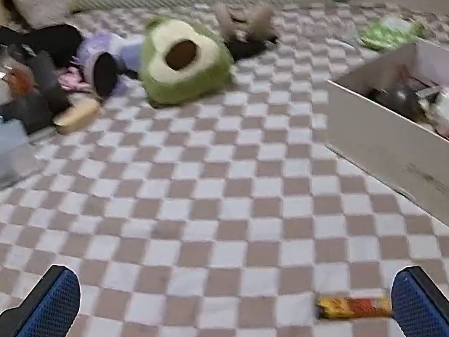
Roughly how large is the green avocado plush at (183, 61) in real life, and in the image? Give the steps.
Physical size ~ 17.1 cm
Edges: (141, 61), (232, 61)
Size in pixels = 232 - 141 = 91 px
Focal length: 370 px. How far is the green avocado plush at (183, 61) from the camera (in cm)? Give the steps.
Distance from the camera = focal length * physical size / size in pixels = 370 * 17.1 / 91 = 69.5 cm
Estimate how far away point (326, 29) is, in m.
0.912
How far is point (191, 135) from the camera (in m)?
0.605
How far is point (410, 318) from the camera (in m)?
0.093
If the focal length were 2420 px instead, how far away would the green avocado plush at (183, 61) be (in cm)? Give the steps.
Distance from the camera = focal length * physical size / size in pixels = 2420 * 17.1 / 91 = 454.7 cm
